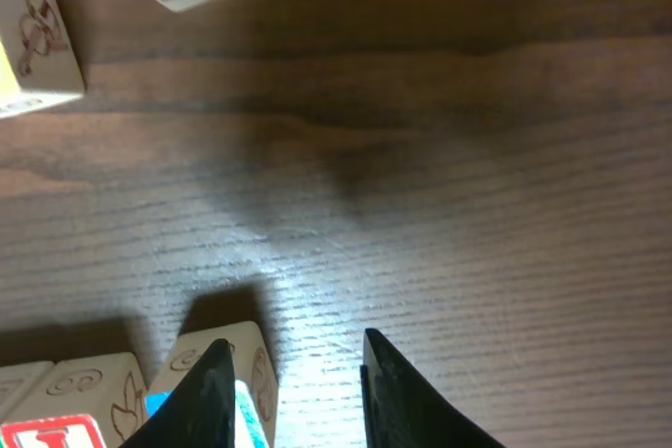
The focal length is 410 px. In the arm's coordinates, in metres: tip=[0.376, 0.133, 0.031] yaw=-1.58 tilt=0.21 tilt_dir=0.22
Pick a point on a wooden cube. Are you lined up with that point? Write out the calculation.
Wooden cube: pixel (255, 377)
Spot straight below the gripper: (291, 300)
Gap right in the image ≈ -0.010 m
Gap up in the image ≈ -0.018 m
Image right, in the arm's axes = (cos(yaw), sin(yaw)) = (cos(-1.58), sin(-1.58)) = (-0.009, -1.000)
Image up, in the arm's axes = (-sin(yaw), cos(yaw)) = (1.000, -0.009)
Move = gap right * image right + gap up * image up = -0.010 * (-0.009, -1.000) + (-0.018) * (1.000, -0.009) = (-0.018, 0.010) m
New position = tip + move = (0.376, 0.133) + (-0.018, 0.010) = (0.358, 0.143) m
Distance to move = sqrt((-0.018)^2 + 0.010^2) = 0.021 m
Lined up (within 0.02 m)? 0.021 >= 0.02, so no
